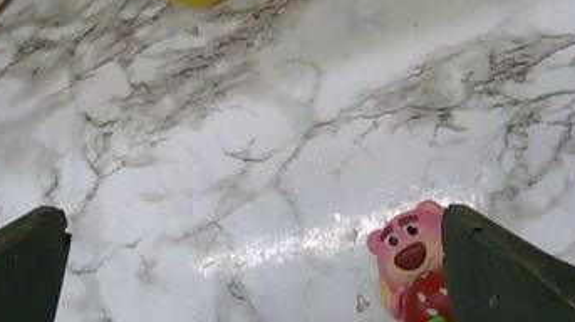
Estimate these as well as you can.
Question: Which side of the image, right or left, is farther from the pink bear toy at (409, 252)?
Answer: left

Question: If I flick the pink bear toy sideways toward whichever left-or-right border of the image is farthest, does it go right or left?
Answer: left

